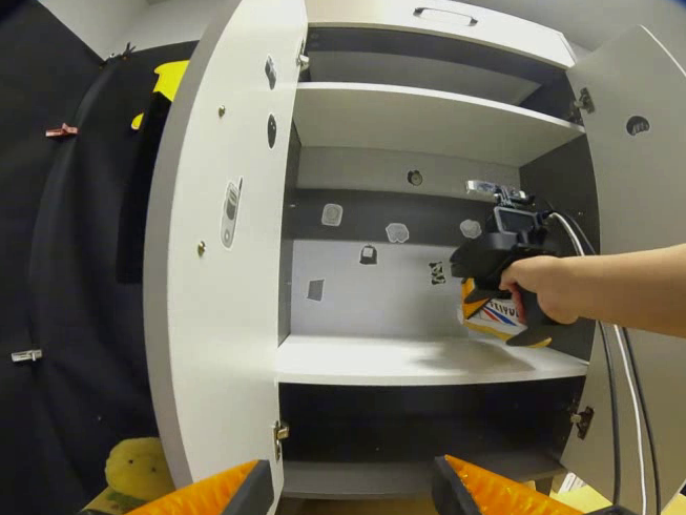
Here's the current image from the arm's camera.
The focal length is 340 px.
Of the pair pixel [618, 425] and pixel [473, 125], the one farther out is pixel [473, 125].
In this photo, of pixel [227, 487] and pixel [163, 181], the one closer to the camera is pixel [227, 487].
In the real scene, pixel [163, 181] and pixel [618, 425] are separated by 55.2 cm, point to point.
